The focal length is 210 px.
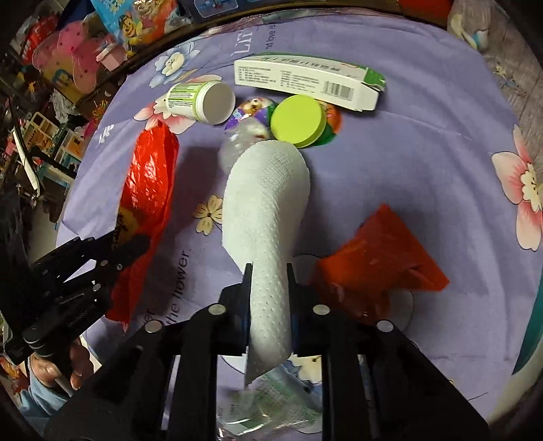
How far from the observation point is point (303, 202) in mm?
151

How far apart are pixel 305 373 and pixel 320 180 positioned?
0.168m

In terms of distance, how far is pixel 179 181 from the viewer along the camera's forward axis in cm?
22.0

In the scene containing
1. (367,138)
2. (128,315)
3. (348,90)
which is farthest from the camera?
(367,138)

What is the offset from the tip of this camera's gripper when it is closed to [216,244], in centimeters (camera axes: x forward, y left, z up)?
(5.6, 4.8, 1.2)

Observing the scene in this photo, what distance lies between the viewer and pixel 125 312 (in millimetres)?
135

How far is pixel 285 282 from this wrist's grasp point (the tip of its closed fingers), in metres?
0.038

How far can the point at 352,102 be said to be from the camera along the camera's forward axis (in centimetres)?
16.8

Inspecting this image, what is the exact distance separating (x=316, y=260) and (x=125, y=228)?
174 millimetres

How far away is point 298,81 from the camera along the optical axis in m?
0.177

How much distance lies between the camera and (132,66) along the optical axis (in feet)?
2.037

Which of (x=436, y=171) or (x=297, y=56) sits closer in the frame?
(x=436, y=171)

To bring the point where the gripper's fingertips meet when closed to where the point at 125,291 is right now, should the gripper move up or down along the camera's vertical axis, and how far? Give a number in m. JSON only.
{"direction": "down", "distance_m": 0.028}

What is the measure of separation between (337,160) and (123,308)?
23.5 centimetres

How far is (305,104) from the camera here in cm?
17.5

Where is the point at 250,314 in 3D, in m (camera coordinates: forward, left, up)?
(0.080, 0.007, -0.040)

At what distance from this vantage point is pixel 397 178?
162mm

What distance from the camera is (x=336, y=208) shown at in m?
0.169

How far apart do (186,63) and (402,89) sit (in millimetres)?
411

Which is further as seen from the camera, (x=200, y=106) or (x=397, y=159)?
(x=200, y=106)

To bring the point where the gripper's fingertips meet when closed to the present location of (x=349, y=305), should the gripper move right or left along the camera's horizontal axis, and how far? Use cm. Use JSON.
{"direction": "right", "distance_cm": 4.6}

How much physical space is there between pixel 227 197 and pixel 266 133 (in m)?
0.070

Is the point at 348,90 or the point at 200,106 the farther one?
the point at 200,106

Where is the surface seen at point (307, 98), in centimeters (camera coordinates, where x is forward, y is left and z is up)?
(17.5, -3.8, 11.6)

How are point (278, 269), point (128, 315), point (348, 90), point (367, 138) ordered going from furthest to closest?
point (367, 138) > point (348, 90) > point (128, 315) > point (278, 269)

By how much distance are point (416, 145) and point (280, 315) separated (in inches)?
8.03

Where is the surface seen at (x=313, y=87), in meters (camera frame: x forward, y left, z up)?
(0.175, -0.044, 0.131)
